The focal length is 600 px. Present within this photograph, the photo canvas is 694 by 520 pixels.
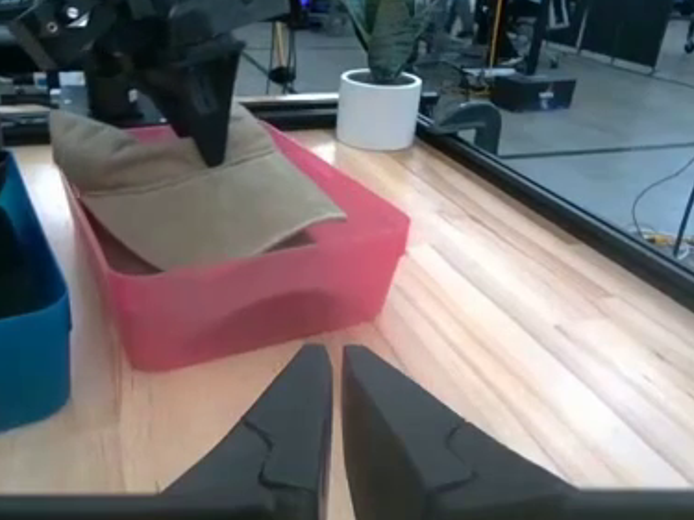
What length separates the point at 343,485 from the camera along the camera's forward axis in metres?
0.285

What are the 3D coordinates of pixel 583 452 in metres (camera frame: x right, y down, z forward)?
(0.123, 0.101, 0.326)

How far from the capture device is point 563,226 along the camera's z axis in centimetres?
56.3

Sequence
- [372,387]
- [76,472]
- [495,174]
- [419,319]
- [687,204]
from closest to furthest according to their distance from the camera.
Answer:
[372,387]
[76,472]
[419,319]
[495,174]
[687,204]

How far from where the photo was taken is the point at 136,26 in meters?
0.331

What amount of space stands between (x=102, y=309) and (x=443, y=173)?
411 millimetres

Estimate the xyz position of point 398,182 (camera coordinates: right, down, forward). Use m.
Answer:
(0.052, -0.080, 0.632)

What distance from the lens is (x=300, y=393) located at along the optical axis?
0.268ft

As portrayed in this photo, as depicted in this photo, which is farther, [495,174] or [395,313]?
[495,174]

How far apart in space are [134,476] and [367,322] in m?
0.180

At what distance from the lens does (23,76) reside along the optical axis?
0.938 metres

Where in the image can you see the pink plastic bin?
(250, 293)

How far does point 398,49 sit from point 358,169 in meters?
0.141

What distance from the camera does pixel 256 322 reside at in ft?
1.148

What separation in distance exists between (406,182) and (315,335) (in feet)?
0.971

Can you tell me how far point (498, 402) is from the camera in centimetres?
34.8

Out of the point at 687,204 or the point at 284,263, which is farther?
the point at 687,204

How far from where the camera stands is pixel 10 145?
0.638 meters
